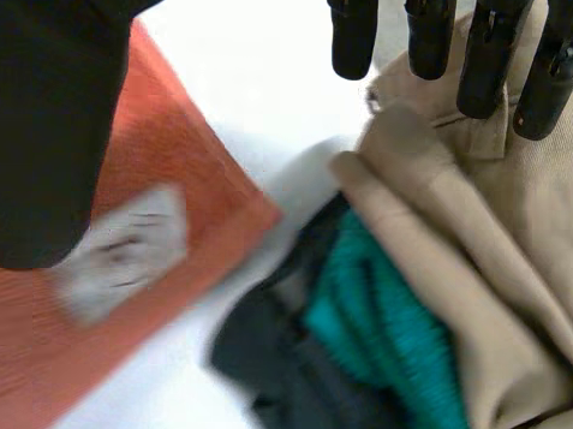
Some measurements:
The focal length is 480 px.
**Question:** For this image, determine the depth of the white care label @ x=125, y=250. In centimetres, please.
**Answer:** 19.9 cm

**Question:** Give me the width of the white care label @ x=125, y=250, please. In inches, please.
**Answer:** 1.3 in

